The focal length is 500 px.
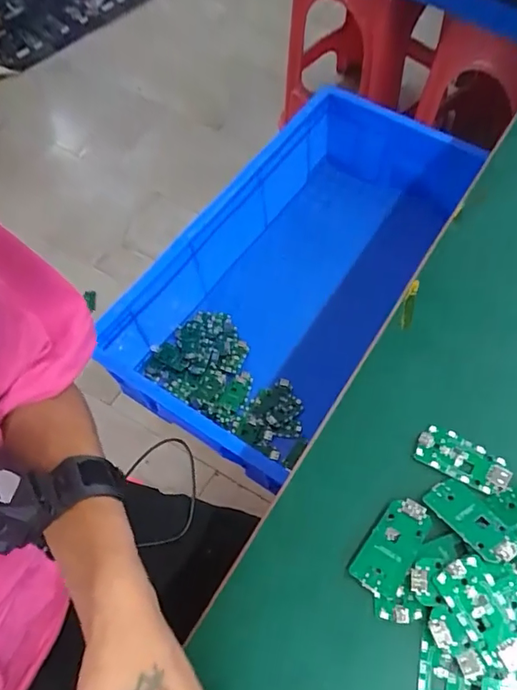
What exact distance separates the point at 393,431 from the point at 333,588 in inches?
4.86

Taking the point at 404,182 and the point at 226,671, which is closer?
the point at 226,671

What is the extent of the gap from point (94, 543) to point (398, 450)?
21.5 centimetres

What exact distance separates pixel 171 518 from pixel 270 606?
260mm

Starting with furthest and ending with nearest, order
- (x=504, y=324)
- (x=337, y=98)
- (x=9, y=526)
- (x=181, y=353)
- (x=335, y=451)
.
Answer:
(x=337, y=98)
(x=181, y=353)
(x=504, y=324)
(x=335, y=451)
(x=9, y=526)

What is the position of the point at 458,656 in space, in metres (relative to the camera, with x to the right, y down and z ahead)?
(0.119, 0.184, 0.266)

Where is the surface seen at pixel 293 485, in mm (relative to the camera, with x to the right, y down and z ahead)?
(26, 102, 348)

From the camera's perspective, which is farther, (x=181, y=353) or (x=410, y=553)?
(x=181, y=353)

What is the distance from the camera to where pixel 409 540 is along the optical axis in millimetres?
308

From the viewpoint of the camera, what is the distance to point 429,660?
10.72 inches

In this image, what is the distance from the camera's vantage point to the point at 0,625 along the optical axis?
353 mm

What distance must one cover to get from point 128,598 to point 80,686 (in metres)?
0.044

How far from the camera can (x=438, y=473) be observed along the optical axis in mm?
337

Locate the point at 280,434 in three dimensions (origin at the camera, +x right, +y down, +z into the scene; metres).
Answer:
(0.035, 0.143, 0.770)

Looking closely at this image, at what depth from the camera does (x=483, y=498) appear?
32.1 cm

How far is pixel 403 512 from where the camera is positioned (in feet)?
1.044

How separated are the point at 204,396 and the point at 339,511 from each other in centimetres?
48.8

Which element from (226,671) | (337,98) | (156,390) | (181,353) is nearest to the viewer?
(226,671)

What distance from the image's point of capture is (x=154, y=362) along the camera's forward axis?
83.5cm

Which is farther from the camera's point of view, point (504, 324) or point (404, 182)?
point (404, 182)

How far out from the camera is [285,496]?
13.45 inches

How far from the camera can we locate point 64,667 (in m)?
0.435

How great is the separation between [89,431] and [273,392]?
0.469m
